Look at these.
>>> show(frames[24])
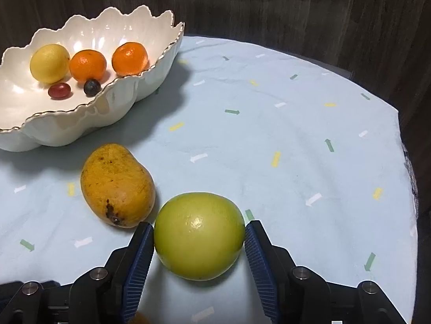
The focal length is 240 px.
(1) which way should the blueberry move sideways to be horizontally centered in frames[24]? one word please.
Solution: Right
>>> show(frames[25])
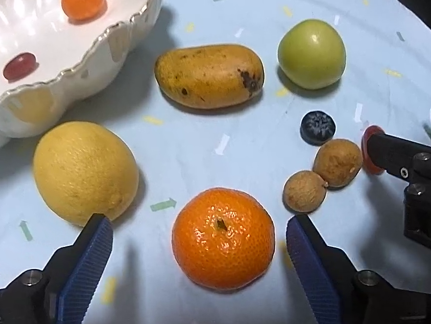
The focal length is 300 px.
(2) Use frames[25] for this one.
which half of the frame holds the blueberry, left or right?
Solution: Right
